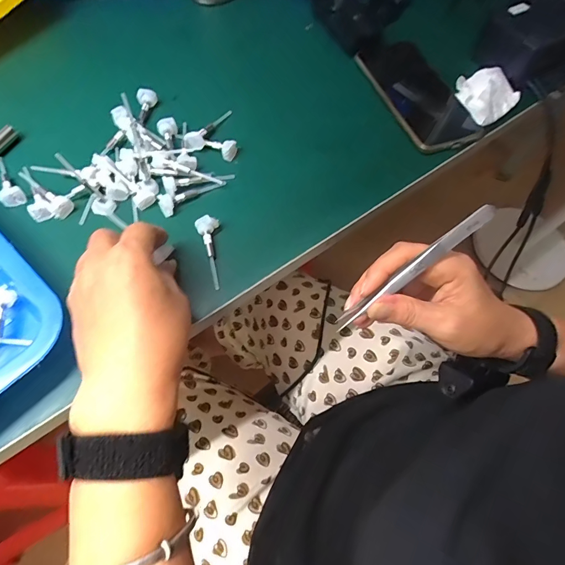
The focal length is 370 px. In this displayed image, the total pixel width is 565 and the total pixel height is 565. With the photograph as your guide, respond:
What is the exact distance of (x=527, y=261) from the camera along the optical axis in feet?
3.500

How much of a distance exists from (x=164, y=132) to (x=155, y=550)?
345mm

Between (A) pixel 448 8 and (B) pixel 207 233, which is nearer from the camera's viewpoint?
(B) pixel 207 233

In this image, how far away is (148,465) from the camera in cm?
18.1

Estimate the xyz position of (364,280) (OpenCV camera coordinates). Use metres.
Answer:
(0.060, -0.001, 0.277)

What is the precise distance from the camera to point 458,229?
25.4cm

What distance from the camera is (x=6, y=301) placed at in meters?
0.282

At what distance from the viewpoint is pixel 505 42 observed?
42.1 centimetres

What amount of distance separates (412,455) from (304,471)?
15.1 centimetres

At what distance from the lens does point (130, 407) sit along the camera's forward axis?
191mm

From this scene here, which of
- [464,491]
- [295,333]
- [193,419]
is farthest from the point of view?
[295,333]

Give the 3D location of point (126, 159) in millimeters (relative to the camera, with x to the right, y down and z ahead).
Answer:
(-145, -114, 347)

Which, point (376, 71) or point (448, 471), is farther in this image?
point (376, 71)

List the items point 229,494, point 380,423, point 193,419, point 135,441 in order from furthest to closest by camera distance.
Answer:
point 193,419, point 229,494, point 380,423, point 135,441

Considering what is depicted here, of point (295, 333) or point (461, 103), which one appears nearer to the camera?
point (461, 103)

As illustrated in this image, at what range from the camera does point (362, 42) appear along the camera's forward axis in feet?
1.453

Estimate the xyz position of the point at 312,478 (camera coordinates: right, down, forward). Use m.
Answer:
(0.032, 0.207, 0.395)

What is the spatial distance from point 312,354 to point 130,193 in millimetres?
319

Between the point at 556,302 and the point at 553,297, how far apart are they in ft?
0.089

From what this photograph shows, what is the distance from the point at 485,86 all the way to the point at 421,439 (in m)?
0.357

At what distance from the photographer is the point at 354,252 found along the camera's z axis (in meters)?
1.041

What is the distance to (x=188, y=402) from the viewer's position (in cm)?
50.5

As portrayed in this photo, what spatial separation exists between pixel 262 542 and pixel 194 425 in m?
0.153
